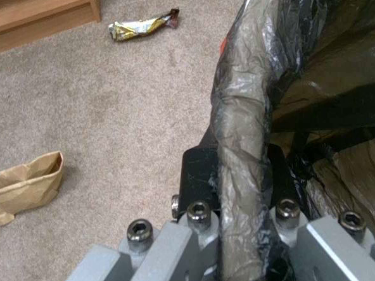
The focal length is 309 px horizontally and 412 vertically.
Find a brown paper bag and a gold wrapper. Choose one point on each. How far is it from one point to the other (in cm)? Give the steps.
Brown paper bag: at (11, 189), depth ~ 62.9 cm
Gold wrapper: at (143, 25), depth ~ 91.9 cm
Gap across the image ~ 38.4 cm
Depth gap = 91.9 - 62.9 = 29.0 cm
Total distance = sqrt(gap across the image**2 + depth gap**2) = sqrt(38.4**2 + 29.0**2) = 48.1 cm
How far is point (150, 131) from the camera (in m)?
0.74
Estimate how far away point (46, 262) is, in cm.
60.8
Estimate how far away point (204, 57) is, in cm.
84.2
